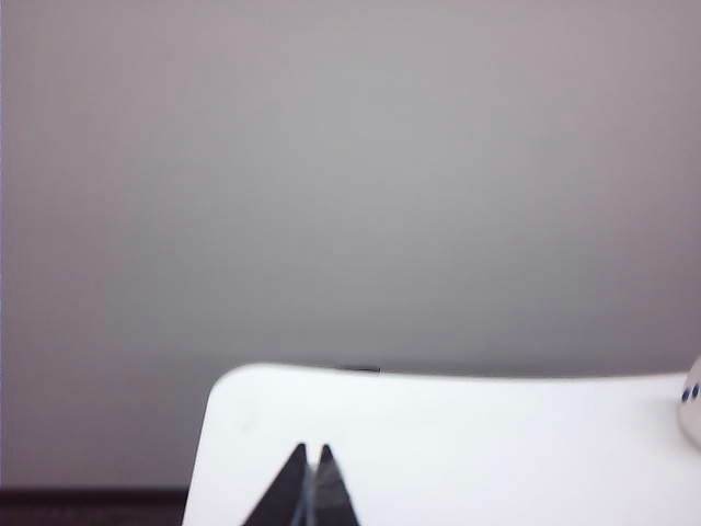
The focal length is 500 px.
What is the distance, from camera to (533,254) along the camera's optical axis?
2.821 ft

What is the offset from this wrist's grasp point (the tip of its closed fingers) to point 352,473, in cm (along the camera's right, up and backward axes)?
(0.3, -13.8, -32.3)

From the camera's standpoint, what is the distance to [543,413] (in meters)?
0.51

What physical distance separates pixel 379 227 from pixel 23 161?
53.9 cm

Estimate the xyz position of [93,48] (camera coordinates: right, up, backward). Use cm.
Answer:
(-35.7, 28.9, -67.0)

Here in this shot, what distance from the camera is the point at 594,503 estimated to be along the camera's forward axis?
1.350ft

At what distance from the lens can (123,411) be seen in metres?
0.97

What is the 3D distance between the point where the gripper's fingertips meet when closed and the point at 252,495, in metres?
0.34

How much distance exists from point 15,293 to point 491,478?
0.80 meters

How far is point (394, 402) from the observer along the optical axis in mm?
500

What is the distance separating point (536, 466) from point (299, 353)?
21.74 inches

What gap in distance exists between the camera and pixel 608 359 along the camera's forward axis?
3.225 ft

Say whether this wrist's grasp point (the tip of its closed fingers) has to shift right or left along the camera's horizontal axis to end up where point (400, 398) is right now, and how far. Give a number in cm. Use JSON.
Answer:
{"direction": "right", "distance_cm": 5.1}

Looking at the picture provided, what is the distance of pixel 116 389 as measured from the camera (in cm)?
93.7

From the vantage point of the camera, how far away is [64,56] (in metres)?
0.67

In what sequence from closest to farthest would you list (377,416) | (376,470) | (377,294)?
(376,470)
(377,416)
(377,294)

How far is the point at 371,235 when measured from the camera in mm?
821

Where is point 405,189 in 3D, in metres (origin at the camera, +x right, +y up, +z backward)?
(0.073, 0.120, -0.789)

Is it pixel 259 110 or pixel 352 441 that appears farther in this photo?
pixel 259 110

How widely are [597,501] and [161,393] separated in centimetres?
78.6

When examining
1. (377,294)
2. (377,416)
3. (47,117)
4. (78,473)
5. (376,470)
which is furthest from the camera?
(78,473)

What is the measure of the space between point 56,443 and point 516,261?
0.96 meters

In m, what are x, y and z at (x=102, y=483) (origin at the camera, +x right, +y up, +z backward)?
(-0.550, -0.469, -1.067)

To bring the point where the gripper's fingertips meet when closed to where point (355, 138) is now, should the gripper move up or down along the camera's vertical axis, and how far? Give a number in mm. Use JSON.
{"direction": "up", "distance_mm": 227}

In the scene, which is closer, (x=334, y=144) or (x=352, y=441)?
(x=352, y=441)

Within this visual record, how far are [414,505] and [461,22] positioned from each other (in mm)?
605
